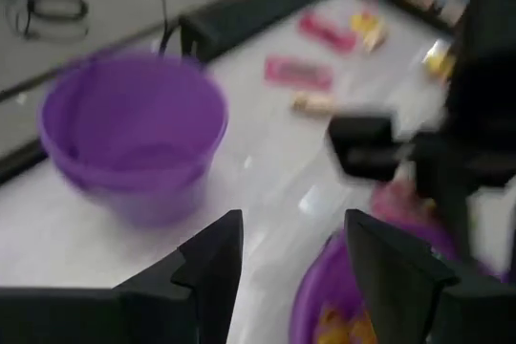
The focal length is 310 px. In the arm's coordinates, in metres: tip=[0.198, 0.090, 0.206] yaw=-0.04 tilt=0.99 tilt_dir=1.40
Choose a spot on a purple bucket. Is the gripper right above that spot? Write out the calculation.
Purple bucket: pixel (135, 115)
Going straight down, the gripper lands at: (231, 333)
Gap right in the picture ≈ -0.122 m
Gap up in the picture ≈ 0.194 m
Picture right, in the arm's axes = (cos(yaw), sin(yaw)) = (cos(-0.04), sin(-0.04)) = (0.999, -0.040)
Picture up, in the arm's axes = (-sin(yaw), cos(yaw)) = (0.040, 0.999)
Move = gap right × picture right + gap up × picture up = -0.122 × (0.999, -0.040) + 0.194 × (0.040, 0.999) = (-0.114, 0.199) m
New position = tip + move = (0.198, 0.090) + (-0.114, 0.199) = (0.084, 0.289) m
Distance to move = √((-0.114)² + 0.199²) = 0.229 m
Lined up (within 0.02 m)? 0.229 ≥ 0.02, so no
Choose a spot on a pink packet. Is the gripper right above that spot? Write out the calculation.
Pink packet: pixel (290, 72)
Going straight down, the gripper lands at: (231, 333)
Gap right in the picture ≈ 0.065 m
Gap up in the picture ≈ 0.372 m
Picture right, in the arm's axes = (cos(yaw), sin(yaw)) = (cos(-0.04), sin(-0.04)) = (0.999, -0.040)
Picture up, in the arm's axes = (-sin(yaw), cos(yaw)) = (0.040, 0.999)
Move = gap right × picture right + gap up × picture up = 0.065 × (0.999, -0.040) + 0.372 × (0.040, 0.999) = (0.080, 0.369) m
New position = tip + move = (0.198, 0.090) + (0.080, 0.369) = (0.278, 0.459) m
Distance to move = √(0.080² + 0.369²) = 0.378 m
Lined up (within 0.02 m)? 0.378 ≥ 0.02, so no
